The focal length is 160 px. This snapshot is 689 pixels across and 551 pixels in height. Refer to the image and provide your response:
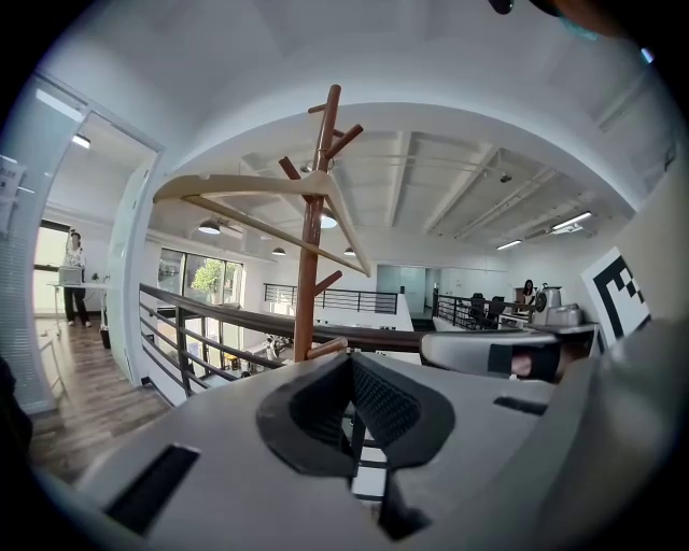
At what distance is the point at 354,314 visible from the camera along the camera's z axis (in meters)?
6.196

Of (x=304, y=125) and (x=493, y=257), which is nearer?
(x=304, y=125)

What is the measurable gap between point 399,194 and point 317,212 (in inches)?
193.93

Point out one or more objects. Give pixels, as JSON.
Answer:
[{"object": "rack", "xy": [312, 269]}, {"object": "hanger", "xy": [270, 185]}]

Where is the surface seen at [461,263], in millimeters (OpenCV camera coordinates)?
(4728, -379, 5843)

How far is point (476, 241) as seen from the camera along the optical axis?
5.717 m

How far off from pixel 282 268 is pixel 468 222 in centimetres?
754.2

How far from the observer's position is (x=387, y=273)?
250.22 inches

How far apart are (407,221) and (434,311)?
373.5 centimetres

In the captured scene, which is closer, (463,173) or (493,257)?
(463,173)

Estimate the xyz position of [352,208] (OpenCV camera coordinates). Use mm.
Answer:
(248, -2194, 5343)

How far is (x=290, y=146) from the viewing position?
2603mm

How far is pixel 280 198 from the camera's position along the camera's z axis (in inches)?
173.63

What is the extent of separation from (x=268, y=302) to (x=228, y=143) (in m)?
7.007

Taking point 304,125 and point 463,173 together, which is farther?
point 463,173

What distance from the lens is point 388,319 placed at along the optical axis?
5.973 metres

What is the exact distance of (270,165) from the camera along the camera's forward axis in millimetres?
3021

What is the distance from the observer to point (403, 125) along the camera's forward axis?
92.3 cm
